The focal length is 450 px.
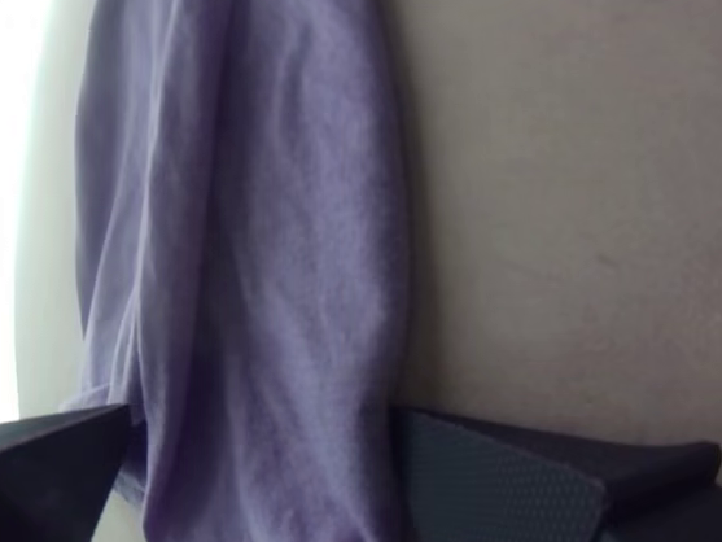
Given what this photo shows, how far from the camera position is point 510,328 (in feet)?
0.275

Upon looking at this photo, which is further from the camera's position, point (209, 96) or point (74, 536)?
point (209, 96)

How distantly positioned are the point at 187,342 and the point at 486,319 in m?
0.075

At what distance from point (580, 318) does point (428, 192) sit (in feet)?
0.131

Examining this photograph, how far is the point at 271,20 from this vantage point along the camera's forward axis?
10.9cm

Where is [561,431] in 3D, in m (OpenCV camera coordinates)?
(0.040, 0.029, 0.077)

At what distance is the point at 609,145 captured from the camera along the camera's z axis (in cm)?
7.6

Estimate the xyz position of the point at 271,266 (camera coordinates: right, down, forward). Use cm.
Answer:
(-2.1, -0.1, 10.4)

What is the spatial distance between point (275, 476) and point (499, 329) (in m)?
0.061

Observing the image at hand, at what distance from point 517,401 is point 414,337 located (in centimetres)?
2.5

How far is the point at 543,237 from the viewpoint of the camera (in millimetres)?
82

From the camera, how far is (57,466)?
0.060 metres

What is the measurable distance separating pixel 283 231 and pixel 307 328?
0.024 m

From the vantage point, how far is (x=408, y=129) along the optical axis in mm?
96

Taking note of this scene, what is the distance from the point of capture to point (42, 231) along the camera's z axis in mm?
197

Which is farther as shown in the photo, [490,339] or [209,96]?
[209,96]

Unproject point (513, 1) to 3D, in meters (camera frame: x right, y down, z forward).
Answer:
(0.038, -0.060, 0.084)

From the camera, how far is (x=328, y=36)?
10.0cm

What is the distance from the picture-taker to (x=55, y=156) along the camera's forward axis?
19.5 centimetres

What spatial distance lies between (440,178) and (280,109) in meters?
0.043

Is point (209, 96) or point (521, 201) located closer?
point (521, 201)
